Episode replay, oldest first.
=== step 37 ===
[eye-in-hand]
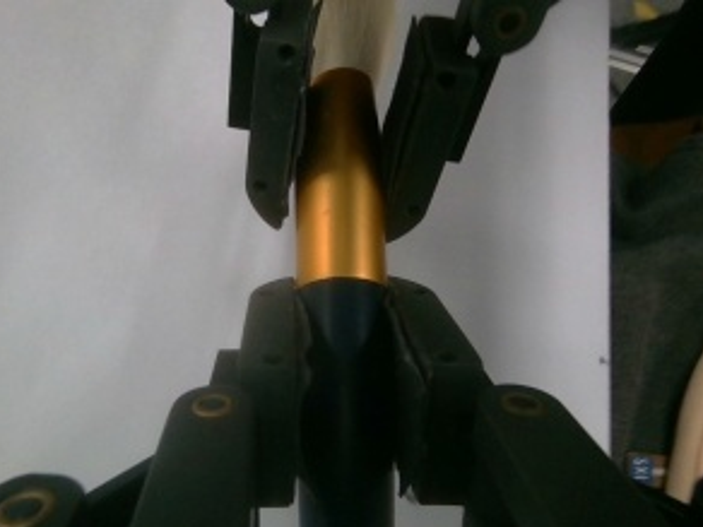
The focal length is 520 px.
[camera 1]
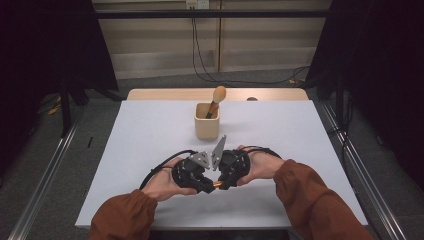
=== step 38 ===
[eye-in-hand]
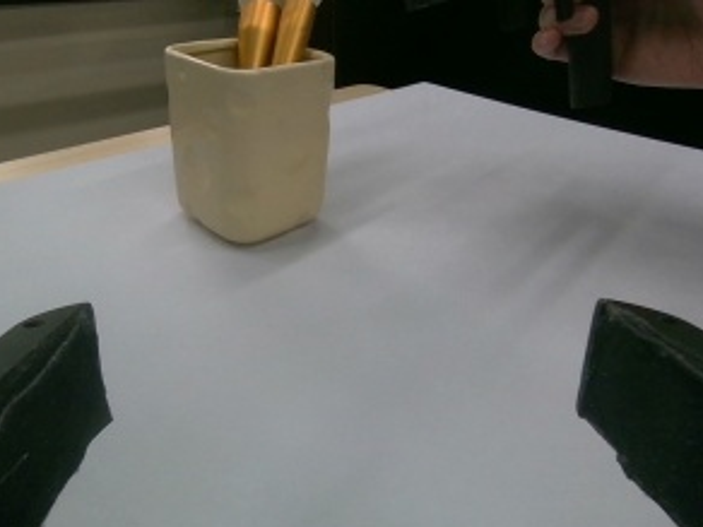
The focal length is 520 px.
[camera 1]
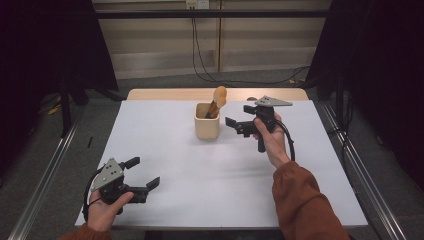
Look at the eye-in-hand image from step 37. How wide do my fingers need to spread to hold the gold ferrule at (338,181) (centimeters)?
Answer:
1.3 centimeters
